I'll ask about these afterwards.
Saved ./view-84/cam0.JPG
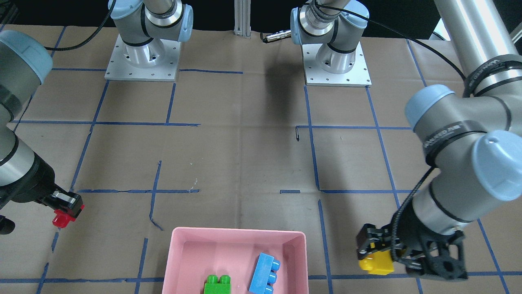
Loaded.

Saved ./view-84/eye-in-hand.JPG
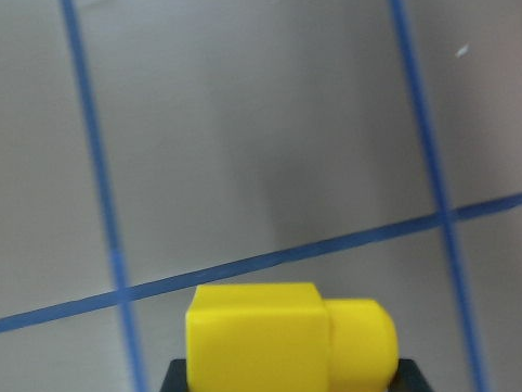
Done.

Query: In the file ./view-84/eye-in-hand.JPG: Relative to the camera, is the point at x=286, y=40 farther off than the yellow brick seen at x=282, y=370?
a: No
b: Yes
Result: b
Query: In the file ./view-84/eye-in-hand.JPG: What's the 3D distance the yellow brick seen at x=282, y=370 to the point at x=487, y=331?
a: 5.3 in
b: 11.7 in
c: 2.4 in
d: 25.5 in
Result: b
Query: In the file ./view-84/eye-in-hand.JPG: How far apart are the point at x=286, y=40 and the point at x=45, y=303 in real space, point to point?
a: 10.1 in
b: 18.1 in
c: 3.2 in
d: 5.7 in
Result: a
